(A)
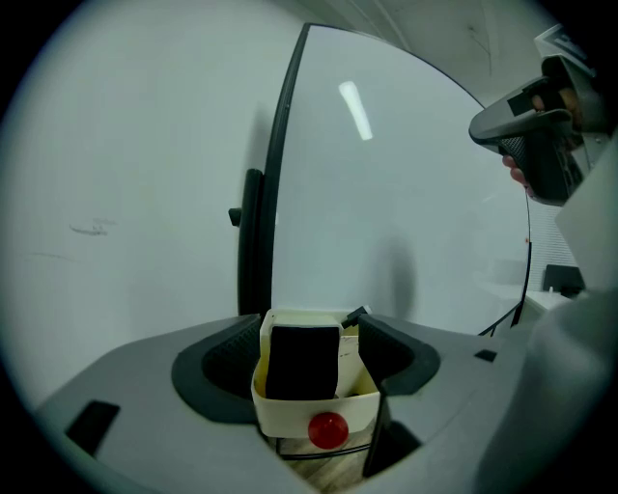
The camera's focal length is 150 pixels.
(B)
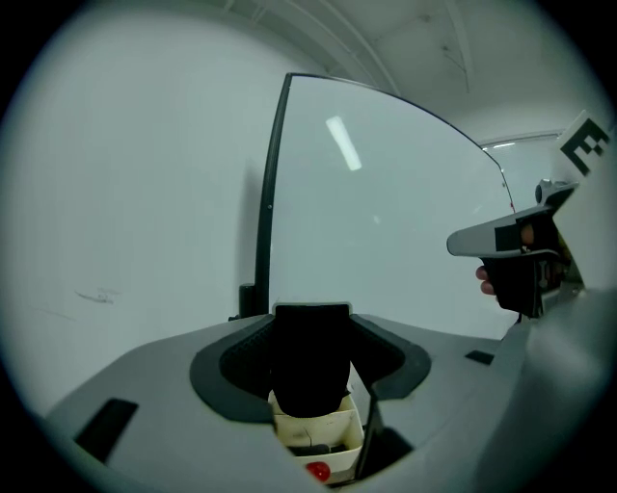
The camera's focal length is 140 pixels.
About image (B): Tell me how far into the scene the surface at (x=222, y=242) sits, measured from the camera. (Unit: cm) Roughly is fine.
22 cm.
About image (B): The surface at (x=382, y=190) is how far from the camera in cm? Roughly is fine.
24 cm.
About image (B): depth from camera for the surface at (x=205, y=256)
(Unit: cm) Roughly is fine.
21 cm.
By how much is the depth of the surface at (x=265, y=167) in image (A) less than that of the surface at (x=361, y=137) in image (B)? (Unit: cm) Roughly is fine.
9 cm.
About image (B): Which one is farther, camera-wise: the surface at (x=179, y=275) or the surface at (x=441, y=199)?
The surface at (x=441, y=199).
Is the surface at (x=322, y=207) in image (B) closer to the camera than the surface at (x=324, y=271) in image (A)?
No.
